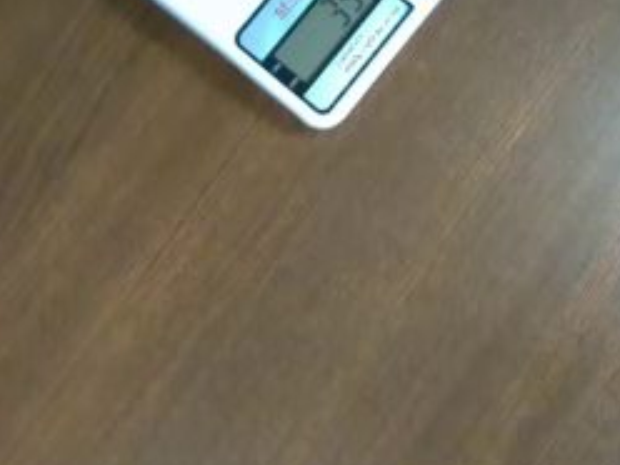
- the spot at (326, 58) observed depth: 0.37 meters
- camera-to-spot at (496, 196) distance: 0.39 meters
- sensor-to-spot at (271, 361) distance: 0.38 meters
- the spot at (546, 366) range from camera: 0.39 meters
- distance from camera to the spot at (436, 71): 0.39 meters
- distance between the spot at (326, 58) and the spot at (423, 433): 0.18 meters
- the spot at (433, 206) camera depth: 0.39 meters
